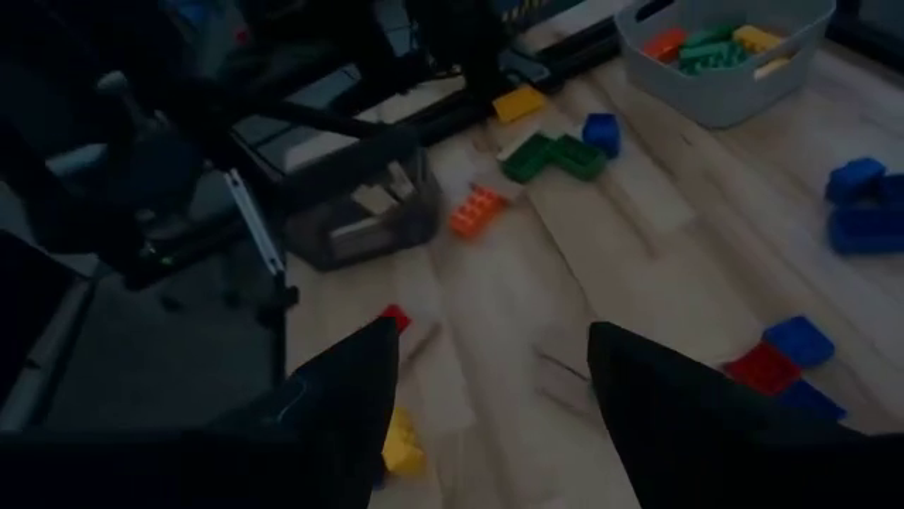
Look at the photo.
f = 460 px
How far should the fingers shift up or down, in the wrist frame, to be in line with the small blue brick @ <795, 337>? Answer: In the wrist view, the vertical jog that puts the tool tip in line with the small blue brick @ <795, 337> is 0.119m down.
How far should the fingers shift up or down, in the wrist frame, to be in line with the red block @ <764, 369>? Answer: In the wrist view, the vertical jog that puts the tool tip in line with the red block @ <764, 369> is 0.137m down.
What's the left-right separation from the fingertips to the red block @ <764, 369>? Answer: Lining my fingers up with the red block @ <764, 369> takes a sideways move of 0.214m right.
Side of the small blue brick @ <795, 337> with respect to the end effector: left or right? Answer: Relative to my fingers, the small blue brick @ <795, 337> is on my right.
